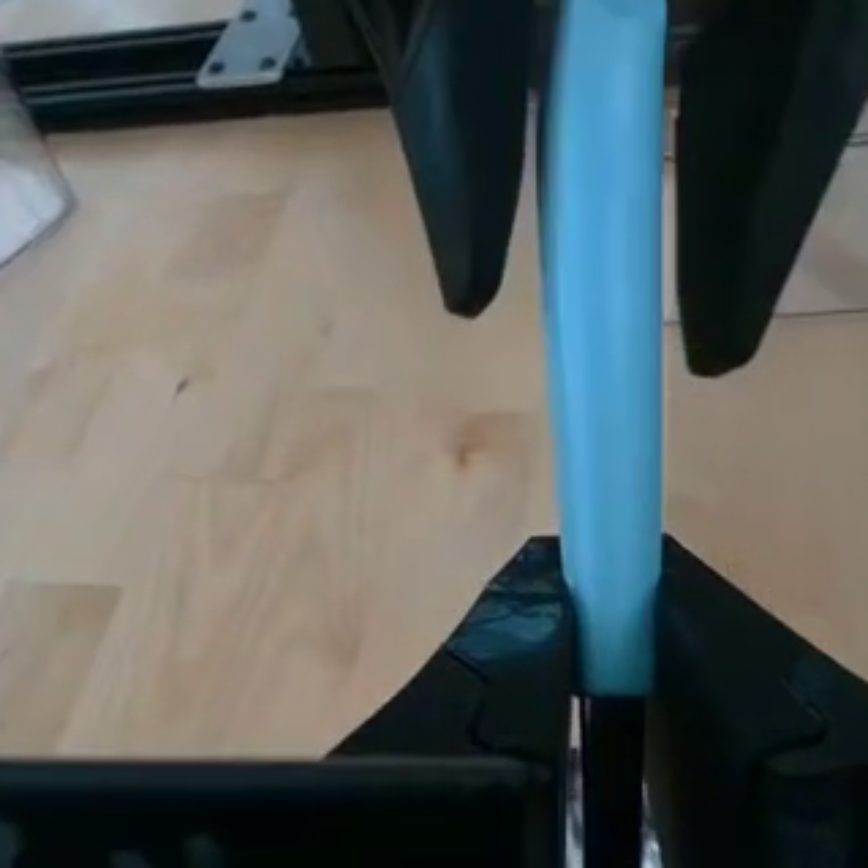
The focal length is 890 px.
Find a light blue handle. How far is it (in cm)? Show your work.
Pixel: (608, 61)
Edge pixels: (544, 331), (658, 332)
Span in pixels = sqrt((658 - 544)^2 + (332 - 331)^2) = 114 px
Actual span ≈ 1.3 cm
Distance from the camera = focal length * actual span / span in pixels = 890 * 1.3 / 114 = 10.1 cm
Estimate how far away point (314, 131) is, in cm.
47.6
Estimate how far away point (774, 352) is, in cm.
32.6
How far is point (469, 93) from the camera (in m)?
0.103
